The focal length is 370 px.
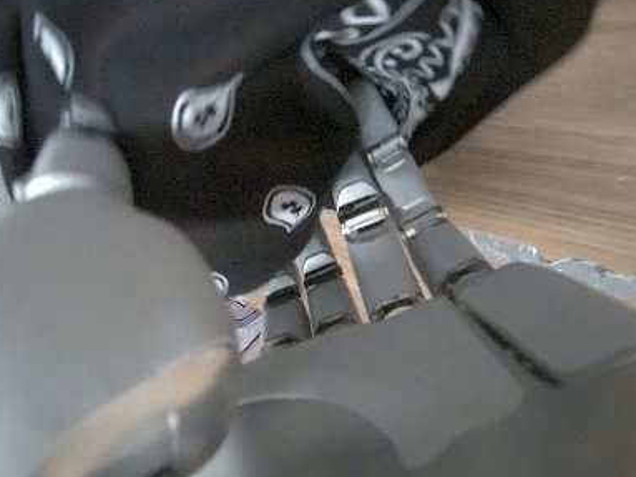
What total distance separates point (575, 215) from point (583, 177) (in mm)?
21

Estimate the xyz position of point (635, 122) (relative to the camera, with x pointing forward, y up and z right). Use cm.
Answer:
(14.6, 3.9, 11.6)

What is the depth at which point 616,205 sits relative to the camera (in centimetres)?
17.1

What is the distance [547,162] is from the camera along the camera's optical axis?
17.3 centimetres

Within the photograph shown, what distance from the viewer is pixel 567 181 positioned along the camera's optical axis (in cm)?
17.5

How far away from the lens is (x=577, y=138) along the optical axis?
0.526ft

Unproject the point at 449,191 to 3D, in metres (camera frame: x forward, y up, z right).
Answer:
(0.214, 0.024, 0.072)

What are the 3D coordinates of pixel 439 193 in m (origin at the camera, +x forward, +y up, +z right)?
(0.218, 0.024, 0.068)

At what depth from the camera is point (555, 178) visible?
176 millimetres

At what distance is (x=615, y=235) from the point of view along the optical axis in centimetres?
18.1

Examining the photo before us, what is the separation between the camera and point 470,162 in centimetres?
19.3

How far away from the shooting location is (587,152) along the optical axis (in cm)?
16.1

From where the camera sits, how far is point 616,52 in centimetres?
13.4
